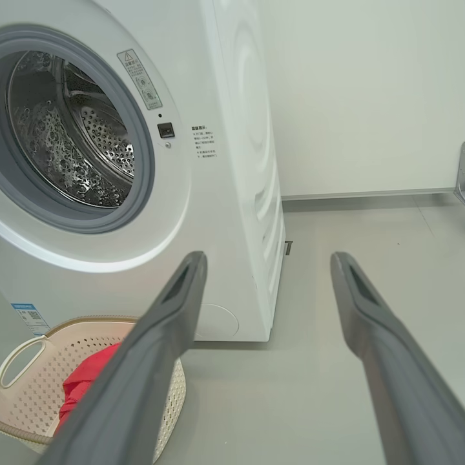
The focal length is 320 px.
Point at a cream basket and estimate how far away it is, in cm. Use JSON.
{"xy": [22, 402], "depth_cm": 51.0}
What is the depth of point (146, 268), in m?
0.566
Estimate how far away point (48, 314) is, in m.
0.676
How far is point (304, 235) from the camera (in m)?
1.019
